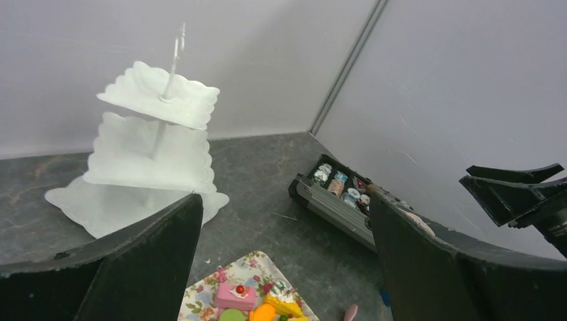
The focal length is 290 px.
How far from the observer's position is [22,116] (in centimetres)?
54.8

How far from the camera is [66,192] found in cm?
52.8

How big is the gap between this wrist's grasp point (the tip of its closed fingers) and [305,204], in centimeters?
41.4

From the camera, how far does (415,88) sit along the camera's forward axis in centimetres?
85.8

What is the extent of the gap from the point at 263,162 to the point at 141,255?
2.542 ft

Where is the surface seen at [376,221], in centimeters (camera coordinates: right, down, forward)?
(4.1, 2.8, 13.4)

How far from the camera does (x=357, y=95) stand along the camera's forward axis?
39.66 inches

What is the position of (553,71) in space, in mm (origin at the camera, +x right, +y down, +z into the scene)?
(587, -200, 635)

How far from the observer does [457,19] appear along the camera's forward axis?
29.70 inches

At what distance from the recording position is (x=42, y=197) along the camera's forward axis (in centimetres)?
51.9

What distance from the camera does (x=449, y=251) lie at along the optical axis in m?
0.077

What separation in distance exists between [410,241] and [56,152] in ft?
2.432

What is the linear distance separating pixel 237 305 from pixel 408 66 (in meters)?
0.788

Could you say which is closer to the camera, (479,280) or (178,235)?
(479,280)

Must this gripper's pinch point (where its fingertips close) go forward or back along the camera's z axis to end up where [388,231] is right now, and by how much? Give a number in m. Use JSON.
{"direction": "back", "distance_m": 0.031}

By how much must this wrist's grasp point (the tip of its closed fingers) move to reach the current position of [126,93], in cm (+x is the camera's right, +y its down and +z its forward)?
(-22.8, -11.5, 25.9)

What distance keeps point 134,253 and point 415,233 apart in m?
0.087

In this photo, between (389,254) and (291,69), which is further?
(291,69)

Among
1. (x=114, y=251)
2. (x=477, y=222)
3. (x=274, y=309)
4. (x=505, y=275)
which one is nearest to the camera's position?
(x=505, y=275)

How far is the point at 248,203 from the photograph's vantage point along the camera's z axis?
707 mm

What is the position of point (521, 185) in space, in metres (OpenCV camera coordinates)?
(0.312, 0.032, 0.383)

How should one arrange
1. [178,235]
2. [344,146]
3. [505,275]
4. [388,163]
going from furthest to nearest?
[344,146] > [388,163] > [178,235] > [505,275]

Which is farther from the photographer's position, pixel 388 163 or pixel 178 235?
pixel 388 163

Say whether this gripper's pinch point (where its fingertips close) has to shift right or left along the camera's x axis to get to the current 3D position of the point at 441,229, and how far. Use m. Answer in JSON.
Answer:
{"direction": "right", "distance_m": 0.053}

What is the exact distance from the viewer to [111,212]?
1.785 ft

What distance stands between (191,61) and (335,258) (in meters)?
0.574
